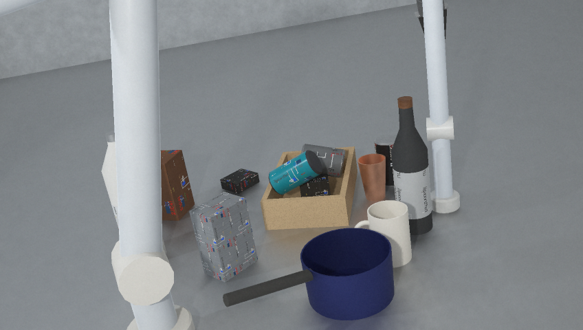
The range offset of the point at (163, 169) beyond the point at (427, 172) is 0.22 m.
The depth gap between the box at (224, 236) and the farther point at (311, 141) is 0.70 m.
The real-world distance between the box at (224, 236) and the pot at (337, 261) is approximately 0.24 m.
